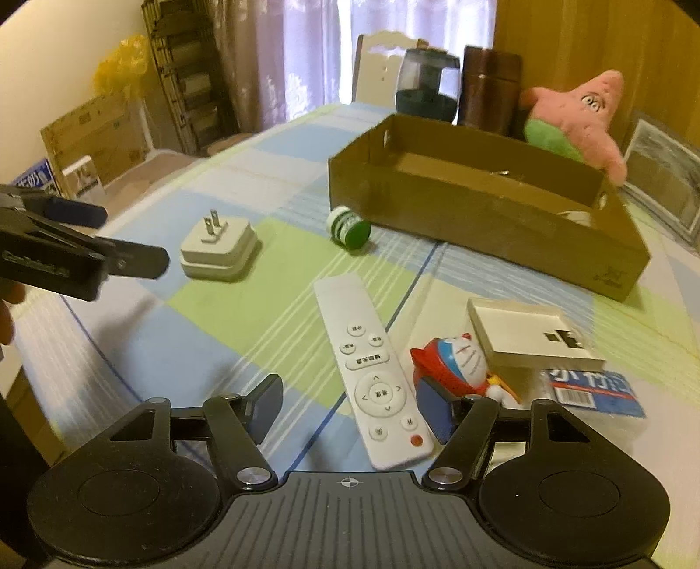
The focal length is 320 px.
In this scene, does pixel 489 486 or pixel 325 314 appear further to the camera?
pixel 325 314

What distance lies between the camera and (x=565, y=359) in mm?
169

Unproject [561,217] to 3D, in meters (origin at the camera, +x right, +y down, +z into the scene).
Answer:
(0.183, -0.073, 0.233)

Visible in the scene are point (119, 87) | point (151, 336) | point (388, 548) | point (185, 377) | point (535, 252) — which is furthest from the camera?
point (119, 87)

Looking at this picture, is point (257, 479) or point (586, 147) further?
point (586, 147)

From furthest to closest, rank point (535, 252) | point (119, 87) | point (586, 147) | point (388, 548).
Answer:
point (119, 87)
point (586, 147)
point (535, 252)
point (388, 548)

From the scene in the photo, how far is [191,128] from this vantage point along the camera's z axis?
1.724 metres

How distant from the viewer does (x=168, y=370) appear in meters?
0.209

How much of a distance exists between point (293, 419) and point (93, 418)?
0.504ft

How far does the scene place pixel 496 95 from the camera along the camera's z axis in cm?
43.4

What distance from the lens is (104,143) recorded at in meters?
0.969

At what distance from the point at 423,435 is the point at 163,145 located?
2.091 m

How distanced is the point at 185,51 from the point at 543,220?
7.372ft

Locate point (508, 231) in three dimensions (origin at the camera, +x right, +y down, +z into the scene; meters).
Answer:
(0.144, -0.064, 0.267)

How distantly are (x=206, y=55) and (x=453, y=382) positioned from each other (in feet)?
7.883

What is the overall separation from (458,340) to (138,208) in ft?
1.390

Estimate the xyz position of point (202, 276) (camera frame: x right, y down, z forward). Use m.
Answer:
(-0.131, -0.023, 0.274)

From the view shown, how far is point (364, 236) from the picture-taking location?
29.6cm

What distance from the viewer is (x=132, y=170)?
113.9 cm

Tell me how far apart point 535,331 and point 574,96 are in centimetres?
48.2

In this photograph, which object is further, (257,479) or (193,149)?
(193,149)

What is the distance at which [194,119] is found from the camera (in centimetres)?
172.3

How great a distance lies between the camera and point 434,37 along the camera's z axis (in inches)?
41.88
